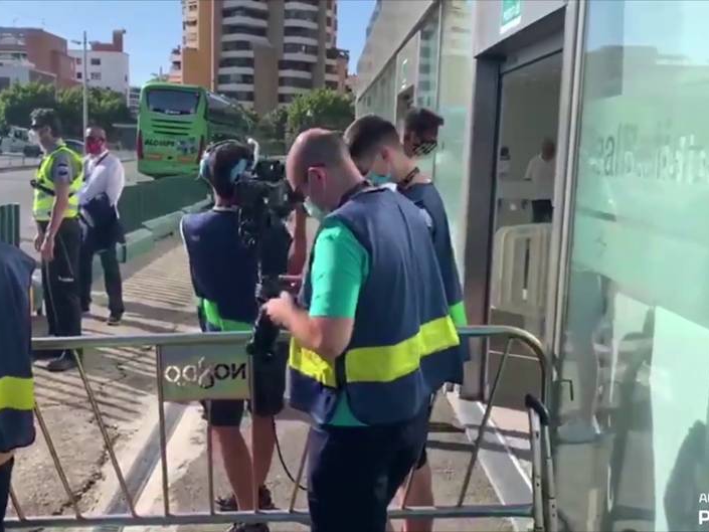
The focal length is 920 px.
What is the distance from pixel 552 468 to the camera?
378cm

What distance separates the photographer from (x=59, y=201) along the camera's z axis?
282 inches

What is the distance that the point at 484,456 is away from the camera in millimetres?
5344

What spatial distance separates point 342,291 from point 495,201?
12.4ft

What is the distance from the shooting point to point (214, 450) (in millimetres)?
5509

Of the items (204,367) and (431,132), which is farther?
(431,132)

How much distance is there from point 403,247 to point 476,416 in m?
3.38

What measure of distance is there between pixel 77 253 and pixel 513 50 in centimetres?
398

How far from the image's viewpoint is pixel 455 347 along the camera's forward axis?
320 centimetres

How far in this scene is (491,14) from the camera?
18.9ft

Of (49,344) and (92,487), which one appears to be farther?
(92,487)

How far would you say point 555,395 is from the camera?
13.2 feet

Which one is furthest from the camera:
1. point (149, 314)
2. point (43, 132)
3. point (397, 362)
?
point (149, 314)

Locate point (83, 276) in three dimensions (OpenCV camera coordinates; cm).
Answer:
(-259, 10, 872)

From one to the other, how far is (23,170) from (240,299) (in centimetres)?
4974

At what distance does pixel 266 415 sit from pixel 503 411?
7.95 feet

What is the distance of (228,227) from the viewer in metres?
4.00

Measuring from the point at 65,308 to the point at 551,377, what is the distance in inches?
179

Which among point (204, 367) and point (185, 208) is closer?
point (204, 367)

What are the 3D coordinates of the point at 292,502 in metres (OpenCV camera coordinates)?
(-0.27, 1.04, 4.03)

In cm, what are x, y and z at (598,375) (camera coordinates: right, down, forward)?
(97, 44, 367)

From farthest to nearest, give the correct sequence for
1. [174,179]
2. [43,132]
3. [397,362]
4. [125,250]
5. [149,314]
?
[174,179] > [125,250] > [149,314] > [43,132] > [397,362]

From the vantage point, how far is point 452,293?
12.6 ft
